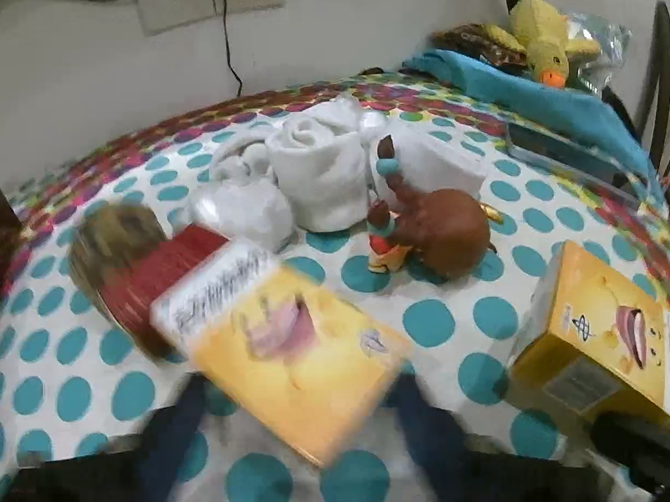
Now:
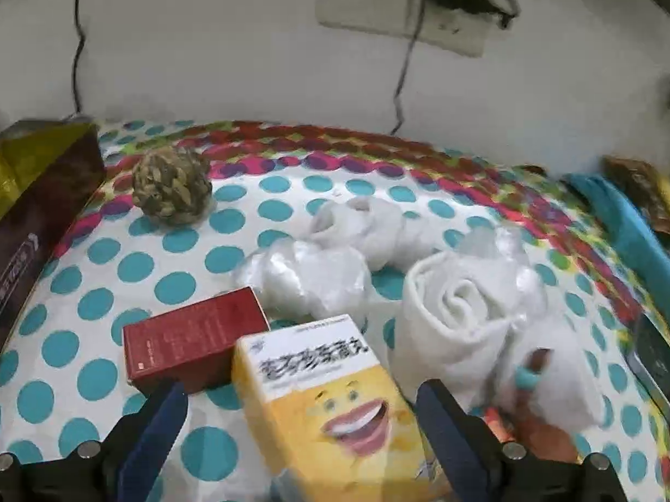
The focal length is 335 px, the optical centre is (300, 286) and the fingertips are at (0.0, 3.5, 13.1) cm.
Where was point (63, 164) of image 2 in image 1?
out of view
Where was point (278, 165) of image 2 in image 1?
[154, 152]
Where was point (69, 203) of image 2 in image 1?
[0, 257]
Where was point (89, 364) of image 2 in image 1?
[62, 340]
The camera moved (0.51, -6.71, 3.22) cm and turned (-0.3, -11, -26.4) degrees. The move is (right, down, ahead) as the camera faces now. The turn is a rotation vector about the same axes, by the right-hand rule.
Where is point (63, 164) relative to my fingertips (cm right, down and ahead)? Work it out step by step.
In image 1: out of view, so can't triangulate
Depth ~ 19.0 cm
Right of the camera ~ -17.5 cm
Down from the camera ~ -9.0 cm
Offset = (right, down, depth) - fingertips = (-17.5, -9.0, 19.0) - (0.0, 3.5, 13.1) = (-17.5, -12.5, 5.9) cm
Between the fingers? no
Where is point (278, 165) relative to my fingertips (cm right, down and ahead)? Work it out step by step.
In image 1: (154, 152)
Lens distortion: too large to triangulate
Depth ~ 27.2 cm
Right of the camera ~ -1.9 cm
Down from the camera ~ -10.3 cm
Offset = (right, down, depth) - fingertips = (-1.9, -10.3, 27.2) - (0.0, 3.5, 13.1) = (-1.9, -13.8, 14.1) cm
Between the fingers? no
